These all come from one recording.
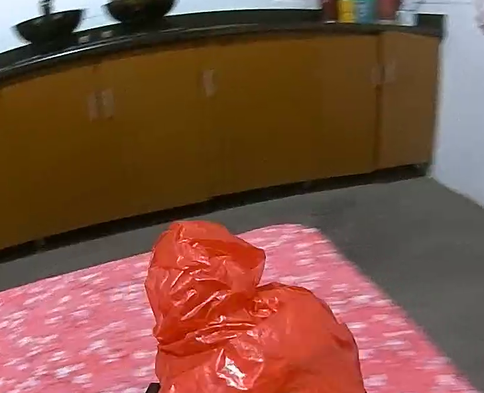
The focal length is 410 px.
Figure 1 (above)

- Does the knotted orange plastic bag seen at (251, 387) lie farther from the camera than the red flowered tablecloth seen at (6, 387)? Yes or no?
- No
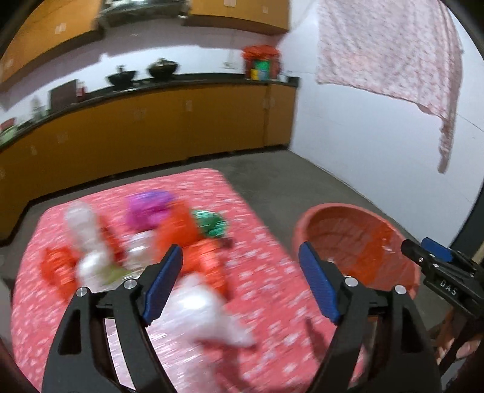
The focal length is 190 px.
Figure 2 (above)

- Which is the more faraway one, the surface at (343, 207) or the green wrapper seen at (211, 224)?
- The surface at (343, 207)
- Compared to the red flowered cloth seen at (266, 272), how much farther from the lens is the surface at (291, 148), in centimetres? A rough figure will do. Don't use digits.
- One hundred eighty-two centimetres
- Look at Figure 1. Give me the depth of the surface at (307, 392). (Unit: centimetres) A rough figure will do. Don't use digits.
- Eight centimetres
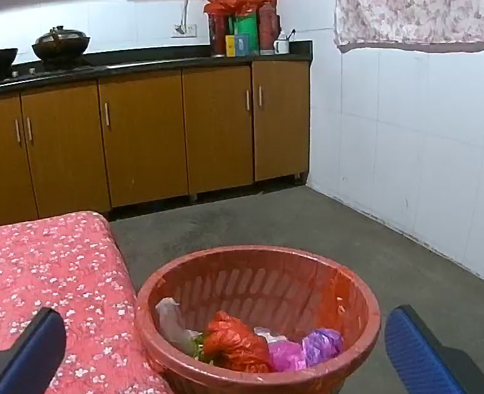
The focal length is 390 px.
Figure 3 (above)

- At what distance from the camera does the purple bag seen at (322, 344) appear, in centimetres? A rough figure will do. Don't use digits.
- Thirty-eight centimetres
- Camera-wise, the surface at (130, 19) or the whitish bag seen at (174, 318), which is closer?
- The whitish bag seen at (174, 318)
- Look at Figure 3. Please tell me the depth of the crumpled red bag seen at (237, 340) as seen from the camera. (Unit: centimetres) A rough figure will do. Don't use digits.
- Forty centimetres
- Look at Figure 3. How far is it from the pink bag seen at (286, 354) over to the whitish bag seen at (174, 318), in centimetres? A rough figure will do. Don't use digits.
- Fourteen centimetres
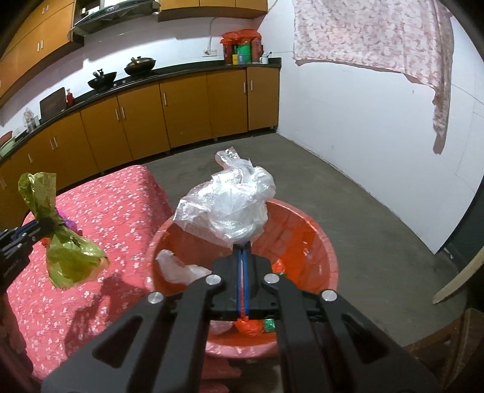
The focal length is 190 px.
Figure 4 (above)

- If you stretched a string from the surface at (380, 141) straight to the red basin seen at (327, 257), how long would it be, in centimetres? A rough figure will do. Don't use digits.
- One hundred ten centimetres
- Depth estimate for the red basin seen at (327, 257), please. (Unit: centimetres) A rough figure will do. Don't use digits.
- Twenty-four centimetres
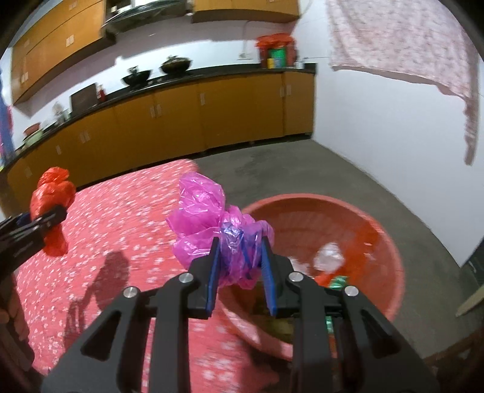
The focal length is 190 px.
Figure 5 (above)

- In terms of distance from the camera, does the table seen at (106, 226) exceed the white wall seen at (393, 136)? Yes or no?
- No
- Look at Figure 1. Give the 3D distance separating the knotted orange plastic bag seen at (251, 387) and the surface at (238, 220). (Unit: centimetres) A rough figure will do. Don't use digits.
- One hundred fifty-seven centimetres
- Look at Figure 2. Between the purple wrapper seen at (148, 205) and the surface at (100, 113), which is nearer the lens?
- The purple wrapper seen at (148, 205)
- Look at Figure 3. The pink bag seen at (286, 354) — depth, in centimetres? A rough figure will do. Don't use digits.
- Forty-one centimetres
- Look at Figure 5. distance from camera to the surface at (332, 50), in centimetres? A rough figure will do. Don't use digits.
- One hundred ten centimetres
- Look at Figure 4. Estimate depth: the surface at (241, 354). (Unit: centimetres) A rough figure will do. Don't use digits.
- Fourteen centimetres
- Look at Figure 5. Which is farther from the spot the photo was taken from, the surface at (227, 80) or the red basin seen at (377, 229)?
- The surface at (227, 80)
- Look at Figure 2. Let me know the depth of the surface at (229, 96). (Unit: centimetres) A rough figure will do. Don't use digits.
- One hundred forty-nine centimetres
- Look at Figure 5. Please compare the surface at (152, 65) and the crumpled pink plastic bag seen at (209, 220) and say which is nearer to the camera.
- The crumpled pink plastic bag seen at (209, 220)
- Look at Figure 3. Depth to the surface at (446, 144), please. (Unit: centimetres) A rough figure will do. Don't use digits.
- One hundred thirty-seven centimetres
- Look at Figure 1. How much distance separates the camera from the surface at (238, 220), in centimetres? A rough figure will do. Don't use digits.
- One hundred sixty-five centimetres
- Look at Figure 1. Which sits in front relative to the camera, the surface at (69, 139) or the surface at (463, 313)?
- The surface at (463, 313)
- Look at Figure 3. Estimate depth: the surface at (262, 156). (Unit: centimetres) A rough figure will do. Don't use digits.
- Two hundred seventeen centimetres
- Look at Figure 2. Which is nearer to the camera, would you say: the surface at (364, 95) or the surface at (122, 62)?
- The surface at (364, 95)
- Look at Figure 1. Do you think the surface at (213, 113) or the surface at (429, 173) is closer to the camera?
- The surface at (213, 113)
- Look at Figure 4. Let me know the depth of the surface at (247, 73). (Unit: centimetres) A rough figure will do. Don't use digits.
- One hundred forty-six centimetres
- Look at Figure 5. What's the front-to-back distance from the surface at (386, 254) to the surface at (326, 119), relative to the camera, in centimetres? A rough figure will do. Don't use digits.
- One hundred thirty-six centimetres
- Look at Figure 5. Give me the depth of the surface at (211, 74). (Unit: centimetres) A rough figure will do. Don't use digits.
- One hundred thirty centimetres
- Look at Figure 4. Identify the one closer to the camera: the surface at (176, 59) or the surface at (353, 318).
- The surface at (353, 318)
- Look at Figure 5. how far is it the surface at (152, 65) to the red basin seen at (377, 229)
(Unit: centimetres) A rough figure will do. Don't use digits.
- Two hundred twenty-six centimetres
